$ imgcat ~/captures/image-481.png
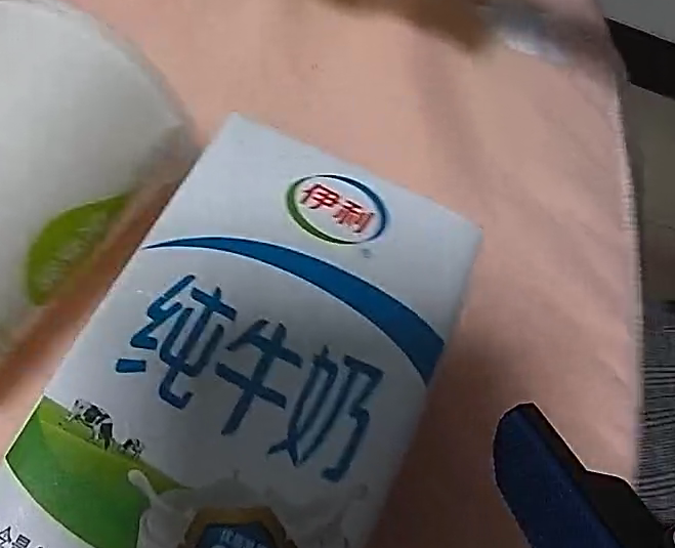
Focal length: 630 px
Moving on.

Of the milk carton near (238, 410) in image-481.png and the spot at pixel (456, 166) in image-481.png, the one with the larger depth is the spot at pixel (456, 166) in image-481.png.
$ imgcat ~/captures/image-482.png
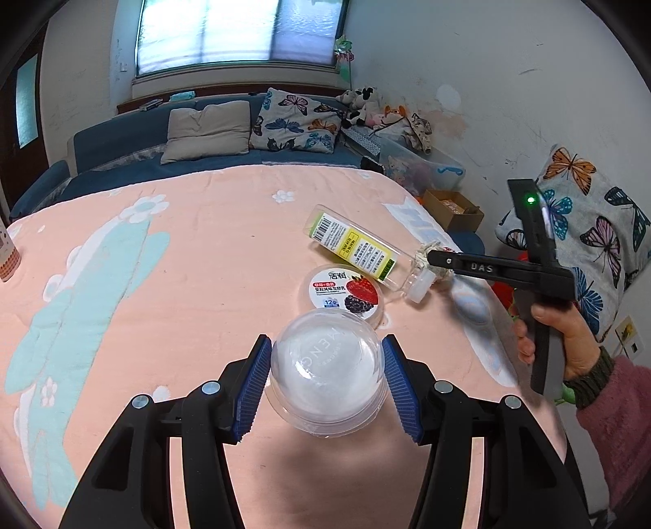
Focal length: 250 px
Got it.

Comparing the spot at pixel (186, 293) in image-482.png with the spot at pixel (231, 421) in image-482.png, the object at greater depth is the spot at pixel (186, 293) in image-482.png.
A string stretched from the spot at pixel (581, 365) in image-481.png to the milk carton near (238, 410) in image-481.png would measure 4 inches.
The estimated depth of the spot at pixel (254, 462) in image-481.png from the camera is 4 inches.
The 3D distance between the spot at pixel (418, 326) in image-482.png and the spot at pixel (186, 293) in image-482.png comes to 10 inches.
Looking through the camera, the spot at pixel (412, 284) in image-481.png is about 5 inches away.
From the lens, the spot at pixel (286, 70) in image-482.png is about 71 inches away.
